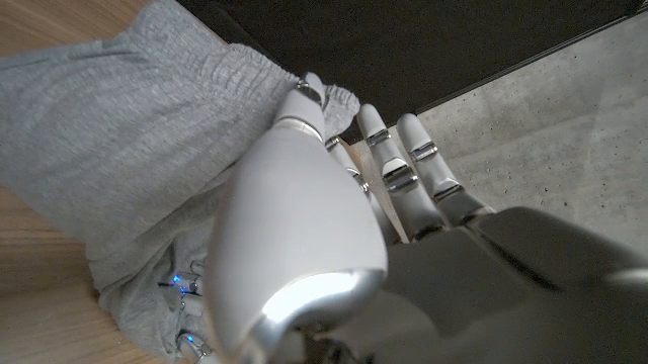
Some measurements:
the spot at (x=281, y=33) observed depth: 45.1cm
the spot at (x=84, y=271) range from camera: 21.5cm
the spot at (x=493, y=68) to the spot at (x=281, y=33) straight line: 60.9cm
